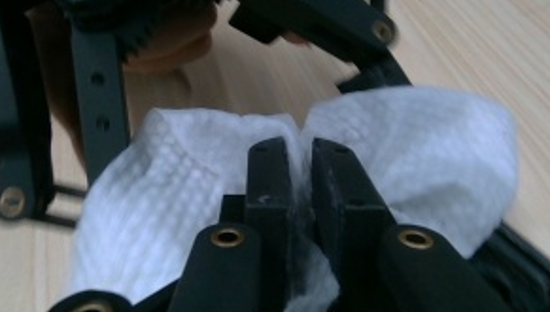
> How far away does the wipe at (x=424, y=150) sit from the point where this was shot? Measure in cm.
9.5 centimetres.
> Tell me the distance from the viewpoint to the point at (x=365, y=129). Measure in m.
0.098 metres.
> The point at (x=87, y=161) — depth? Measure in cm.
9.1 centimetres.
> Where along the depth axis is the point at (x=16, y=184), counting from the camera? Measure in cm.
8.9 centimetres.
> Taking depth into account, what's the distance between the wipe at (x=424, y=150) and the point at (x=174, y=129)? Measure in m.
0.057 metres.
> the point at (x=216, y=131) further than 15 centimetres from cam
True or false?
False.
